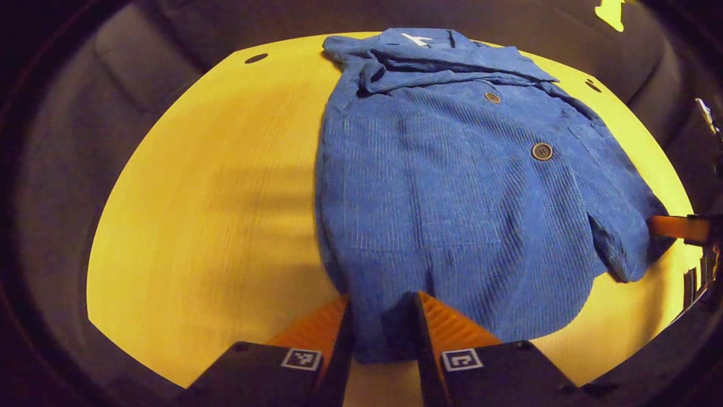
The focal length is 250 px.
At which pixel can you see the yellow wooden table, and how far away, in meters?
(214, 200), 0.210 meters

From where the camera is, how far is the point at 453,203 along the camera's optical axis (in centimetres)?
17.8

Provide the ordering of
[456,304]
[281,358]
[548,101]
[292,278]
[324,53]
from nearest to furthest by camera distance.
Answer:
[281,358] → [456,304] → [292,278] → [548,101] → [324,53]

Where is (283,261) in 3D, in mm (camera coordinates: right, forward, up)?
(-59, 172, -49)

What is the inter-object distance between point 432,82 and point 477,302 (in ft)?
0.950

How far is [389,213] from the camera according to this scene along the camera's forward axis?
179 mm

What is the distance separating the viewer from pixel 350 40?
351mm

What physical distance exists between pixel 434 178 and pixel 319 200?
9.7 centimetres

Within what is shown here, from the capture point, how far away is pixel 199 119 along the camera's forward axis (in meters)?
0.301

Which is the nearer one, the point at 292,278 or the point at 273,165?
the point at 292,278

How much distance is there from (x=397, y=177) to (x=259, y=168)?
13.6cm

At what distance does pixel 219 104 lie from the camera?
0.320 m

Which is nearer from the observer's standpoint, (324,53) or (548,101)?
(548,101)

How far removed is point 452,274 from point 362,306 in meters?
0.064

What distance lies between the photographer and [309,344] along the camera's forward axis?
0.289ft

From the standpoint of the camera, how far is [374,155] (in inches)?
8.41

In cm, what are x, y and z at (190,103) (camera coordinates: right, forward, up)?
(-33.5, 34.7, 22.2)

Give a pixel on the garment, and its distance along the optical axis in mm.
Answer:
(451, 184), 190 mm

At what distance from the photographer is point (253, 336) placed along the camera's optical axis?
0.458ft
